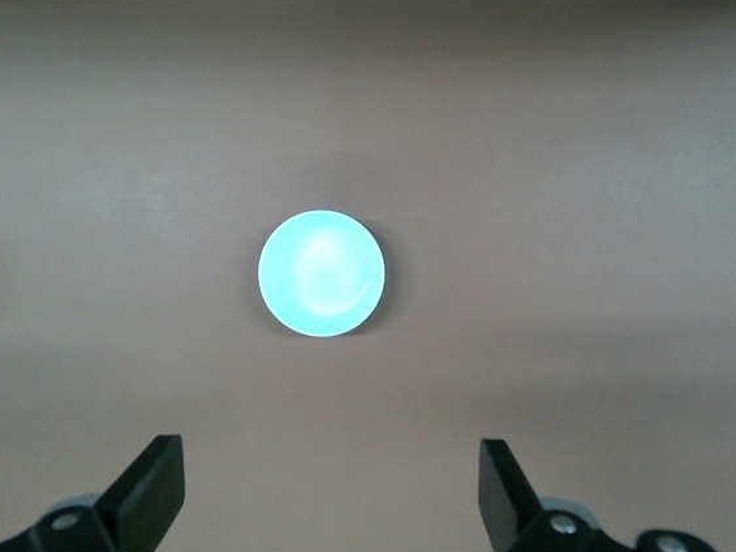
Does the blue bowl at (323, 272) lie beyond 0.3 metres of the camera?
A: Yes
B: No
=> A
what is distance of the point at (236, 428) to the camera
A: 1.99 metres
B: 0.54 metres
C: 1.03 metres
=> B
Report the depth value at the point at (558, 61).
A: 0.50 metres
B: 0.97 metres
=> A
